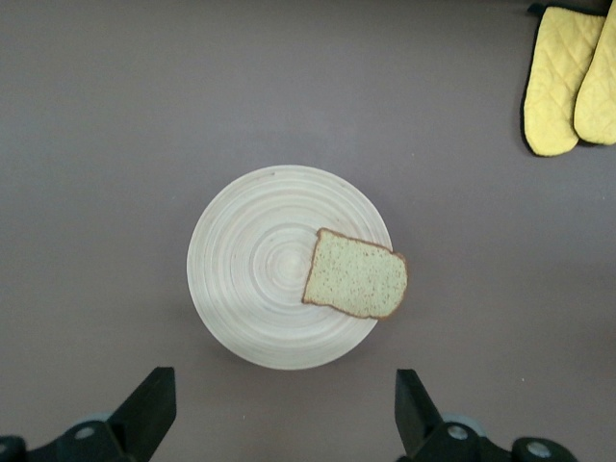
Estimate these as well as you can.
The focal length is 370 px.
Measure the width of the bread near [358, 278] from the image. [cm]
13.8
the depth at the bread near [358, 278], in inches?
21.2
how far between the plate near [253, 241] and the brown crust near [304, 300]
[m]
0.117
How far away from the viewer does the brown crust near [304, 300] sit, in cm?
55.6
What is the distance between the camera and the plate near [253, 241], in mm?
560
